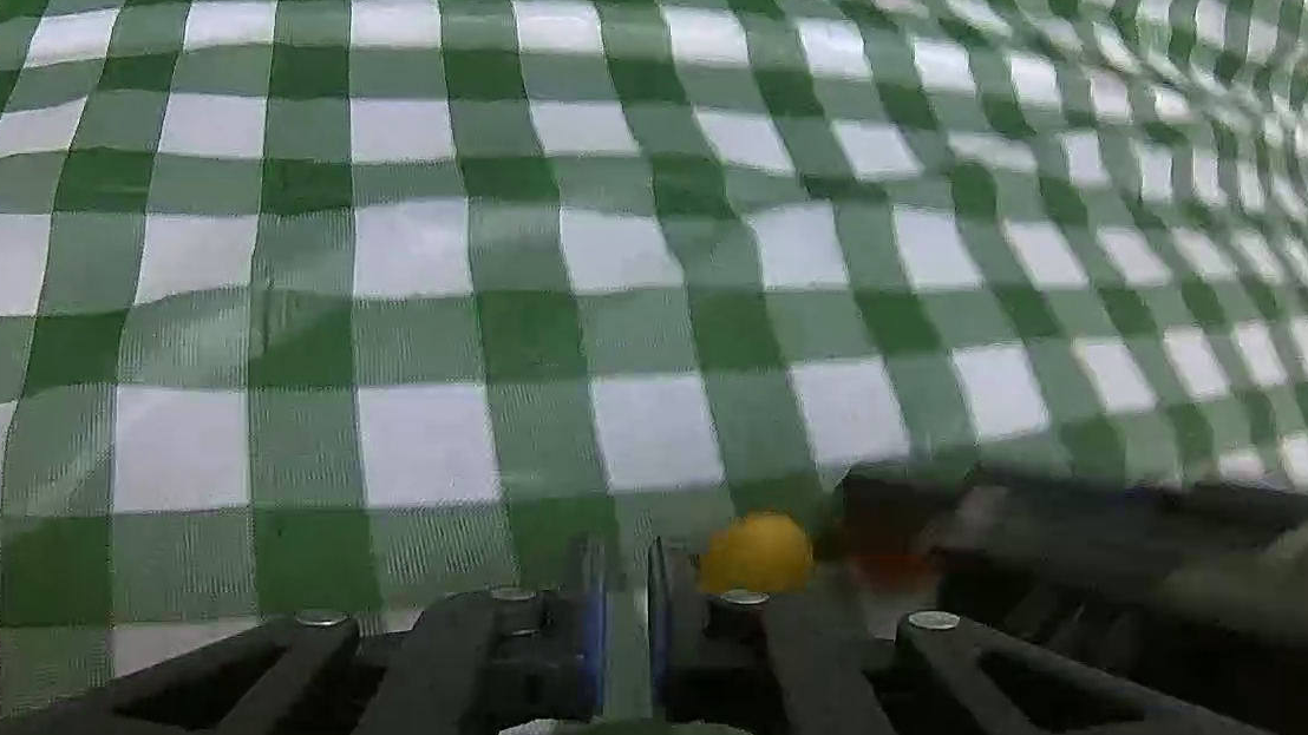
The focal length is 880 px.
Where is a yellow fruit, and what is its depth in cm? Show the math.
Location: (760, 552)
Edges: (706, 551), (813, 553)
Span in the image = √((813 - 706)² + (553 - 551)²) = 107 px
True span ≈ 2.8 cm
Depth = focal length · true span / span in the image = 880 · 2.8 / 107 = 23.0 cm
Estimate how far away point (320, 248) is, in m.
0.232
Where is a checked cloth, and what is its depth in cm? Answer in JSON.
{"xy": [472, 63], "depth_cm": 30.2}
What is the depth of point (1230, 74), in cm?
53.8
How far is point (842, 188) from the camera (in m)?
0.316
